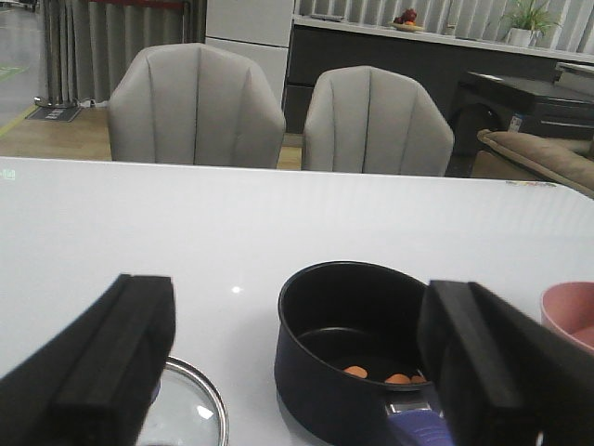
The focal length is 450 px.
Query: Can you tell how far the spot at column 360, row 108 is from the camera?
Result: About 1433 millimeters from the camera.
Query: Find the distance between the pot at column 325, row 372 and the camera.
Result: Estimated at 344 millimeters.
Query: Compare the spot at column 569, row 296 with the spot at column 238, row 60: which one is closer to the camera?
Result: Pretty sure it's the spot at column 569, row 296.
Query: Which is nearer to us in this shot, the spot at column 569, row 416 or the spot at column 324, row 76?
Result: The spot at column 569, row 416 is in front.
